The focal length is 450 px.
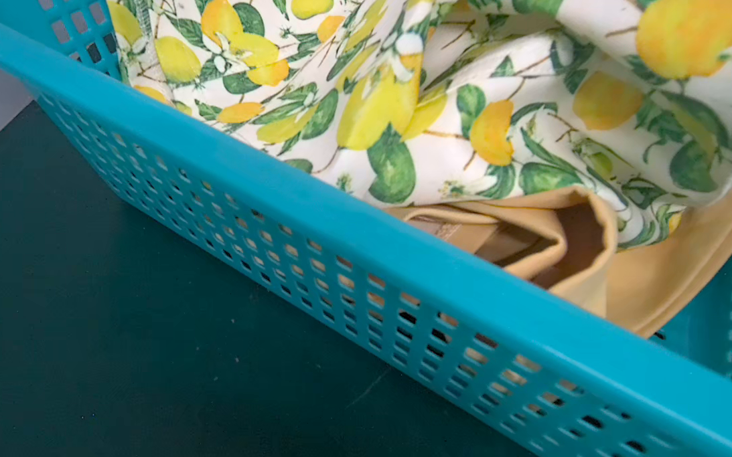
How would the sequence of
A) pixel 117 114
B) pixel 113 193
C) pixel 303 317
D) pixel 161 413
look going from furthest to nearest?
pixel 113 193
pixel 303 317
pixel 161 413
pixel 117 114

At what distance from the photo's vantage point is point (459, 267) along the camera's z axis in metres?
0.09

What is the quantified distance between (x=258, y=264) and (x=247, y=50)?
12.1 cm

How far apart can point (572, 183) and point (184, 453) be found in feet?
0.53

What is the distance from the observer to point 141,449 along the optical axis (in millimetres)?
157

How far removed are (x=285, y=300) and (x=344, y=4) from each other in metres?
0.17

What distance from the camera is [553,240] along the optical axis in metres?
0.14

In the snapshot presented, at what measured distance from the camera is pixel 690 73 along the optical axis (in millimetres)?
129

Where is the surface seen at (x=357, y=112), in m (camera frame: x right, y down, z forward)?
(-0.004, -0.035, 0.148)

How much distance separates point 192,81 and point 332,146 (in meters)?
0.11

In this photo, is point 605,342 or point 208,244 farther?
point 208,244

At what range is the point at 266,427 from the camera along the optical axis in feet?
0.55

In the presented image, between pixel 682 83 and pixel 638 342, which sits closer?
pixel 638 342

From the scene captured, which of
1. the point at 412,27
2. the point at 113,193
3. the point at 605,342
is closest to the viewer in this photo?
the point at 605,342

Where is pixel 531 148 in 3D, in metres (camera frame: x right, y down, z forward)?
(0.053, -0.024, 0.157)

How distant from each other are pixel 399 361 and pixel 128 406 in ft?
0.36

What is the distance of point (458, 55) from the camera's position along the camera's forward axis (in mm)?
168

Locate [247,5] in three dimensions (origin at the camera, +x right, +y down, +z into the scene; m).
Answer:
(-0.065, -0.111, 0.242)

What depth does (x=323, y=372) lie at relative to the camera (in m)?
0.18

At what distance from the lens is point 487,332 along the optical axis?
88mm

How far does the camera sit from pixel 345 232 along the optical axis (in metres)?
0.10

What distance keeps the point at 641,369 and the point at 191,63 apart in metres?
0.22

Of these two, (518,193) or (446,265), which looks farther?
(518,193)
